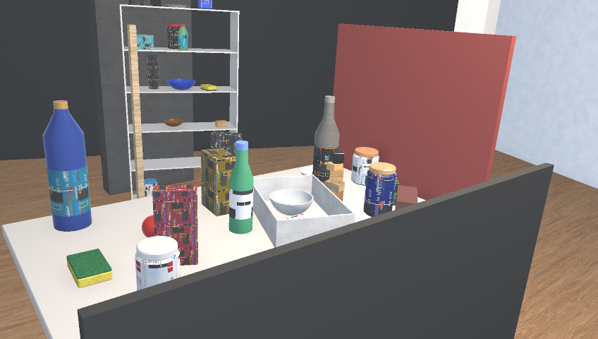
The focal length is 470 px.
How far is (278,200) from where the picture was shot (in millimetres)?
1355

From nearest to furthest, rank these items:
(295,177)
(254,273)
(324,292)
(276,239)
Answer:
(254,273)
(324,292)
(276,239)
(295,177)

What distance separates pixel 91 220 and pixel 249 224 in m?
0.403

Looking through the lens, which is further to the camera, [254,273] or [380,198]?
[380,198]

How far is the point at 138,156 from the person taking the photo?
8.375 feet

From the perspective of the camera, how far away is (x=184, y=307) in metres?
0.583

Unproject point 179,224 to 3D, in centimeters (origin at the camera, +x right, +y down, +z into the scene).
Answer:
(-25.2, 11.5, 99.6)

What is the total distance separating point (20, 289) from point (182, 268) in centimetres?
136.6

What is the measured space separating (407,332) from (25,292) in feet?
5.600

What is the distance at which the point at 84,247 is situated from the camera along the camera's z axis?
108.1cm

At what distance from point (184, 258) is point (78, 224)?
0.326 meters

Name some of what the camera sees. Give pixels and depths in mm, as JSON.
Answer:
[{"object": "bottle", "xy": [325, 141], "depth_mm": 1436}, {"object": "cube", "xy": [337, 157], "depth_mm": 1367}, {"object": "box", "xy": [178, 218], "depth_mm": 991}]

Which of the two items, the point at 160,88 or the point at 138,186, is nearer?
the point at 138,186

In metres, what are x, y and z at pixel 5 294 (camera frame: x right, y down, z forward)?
(-1.206, 0.515, 1.942)

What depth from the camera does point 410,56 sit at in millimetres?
1458

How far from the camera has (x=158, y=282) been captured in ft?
2.792

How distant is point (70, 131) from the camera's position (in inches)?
43.03

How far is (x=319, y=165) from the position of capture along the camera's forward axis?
1464 millimetres
